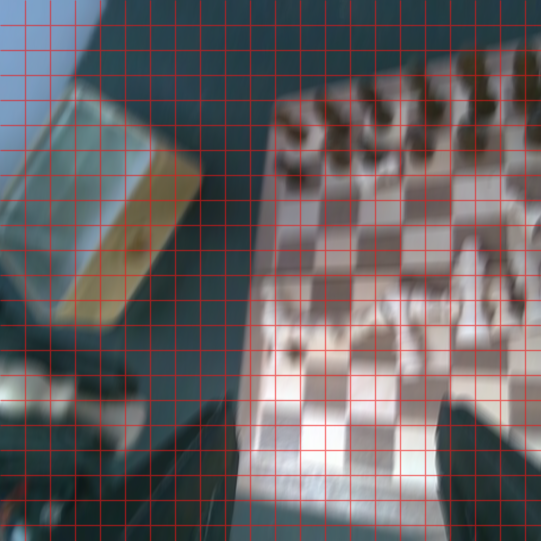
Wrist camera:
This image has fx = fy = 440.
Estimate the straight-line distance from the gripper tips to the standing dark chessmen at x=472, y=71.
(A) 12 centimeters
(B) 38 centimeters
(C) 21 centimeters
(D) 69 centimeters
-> C
